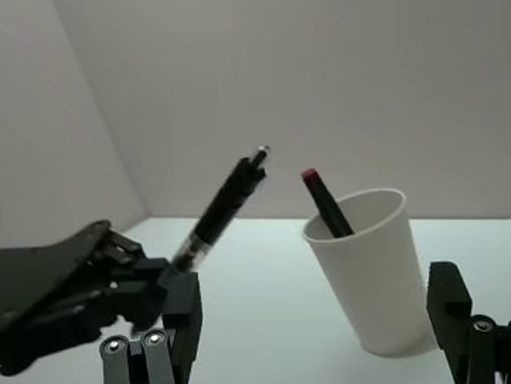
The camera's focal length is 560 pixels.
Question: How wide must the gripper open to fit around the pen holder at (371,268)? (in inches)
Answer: The width of the pen holder at (371,268) is 2.8 inches.

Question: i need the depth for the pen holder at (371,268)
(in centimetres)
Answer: The pen holder at (371,268) has a depth from the camera of 41.7 centimetres.

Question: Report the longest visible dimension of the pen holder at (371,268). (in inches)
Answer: Along its longest axis, the pen holder at (371,268) measures 5.1 inches.

